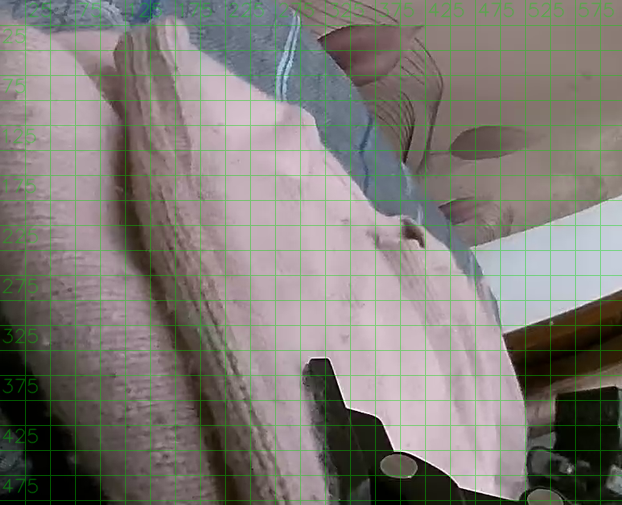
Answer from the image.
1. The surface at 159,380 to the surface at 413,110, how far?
36.8cm
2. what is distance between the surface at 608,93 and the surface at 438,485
40.6cm
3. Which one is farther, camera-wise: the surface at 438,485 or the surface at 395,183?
The surface at 395,183
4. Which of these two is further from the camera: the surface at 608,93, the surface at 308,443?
The surface at 608,93
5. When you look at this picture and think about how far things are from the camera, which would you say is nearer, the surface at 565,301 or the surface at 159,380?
The surface at 159,380
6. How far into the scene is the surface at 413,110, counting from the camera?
39.9cm
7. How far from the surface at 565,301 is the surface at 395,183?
74.7cm
